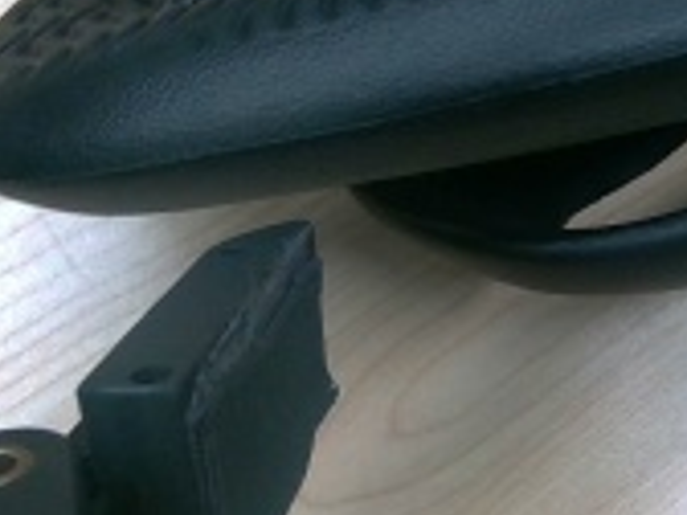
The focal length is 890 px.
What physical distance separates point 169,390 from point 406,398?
0.330 ft

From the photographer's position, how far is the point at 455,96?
10.1cm

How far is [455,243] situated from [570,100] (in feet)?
0.16

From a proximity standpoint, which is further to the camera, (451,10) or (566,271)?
(566,271)

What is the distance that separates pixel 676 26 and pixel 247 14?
2.01 inches

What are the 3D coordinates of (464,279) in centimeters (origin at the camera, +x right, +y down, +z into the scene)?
(2.5, 0.4, 17.6)

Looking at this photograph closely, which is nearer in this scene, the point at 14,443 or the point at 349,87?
the point at 14,443

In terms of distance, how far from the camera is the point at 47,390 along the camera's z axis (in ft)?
0.60

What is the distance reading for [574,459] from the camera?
0.540ft

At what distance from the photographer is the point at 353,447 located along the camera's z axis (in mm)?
171

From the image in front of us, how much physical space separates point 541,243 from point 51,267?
102 mm

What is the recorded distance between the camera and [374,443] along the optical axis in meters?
0.17

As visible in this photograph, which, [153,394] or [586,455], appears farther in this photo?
[586,455]

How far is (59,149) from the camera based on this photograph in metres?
0.12

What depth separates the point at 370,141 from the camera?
0.349ft

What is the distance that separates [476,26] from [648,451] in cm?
9.9

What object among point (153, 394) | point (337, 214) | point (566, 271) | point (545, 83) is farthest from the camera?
point (337, 214)

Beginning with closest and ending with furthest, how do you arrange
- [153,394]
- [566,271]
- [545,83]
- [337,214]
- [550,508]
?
[153,394], [545,83], [566,271], [550,508], [337,214]

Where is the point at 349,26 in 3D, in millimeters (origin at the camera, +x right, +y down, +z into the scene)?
(1, -27, 106)

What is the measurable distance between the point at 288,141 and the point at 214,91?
11 millimetres

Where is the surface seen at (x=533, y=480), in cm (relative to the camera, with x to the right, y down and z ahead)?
(3.6, 4.3, 16.5)

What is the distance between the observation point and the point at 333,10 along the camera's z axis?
107 mm

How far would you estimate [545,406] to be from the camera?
6.61 inches
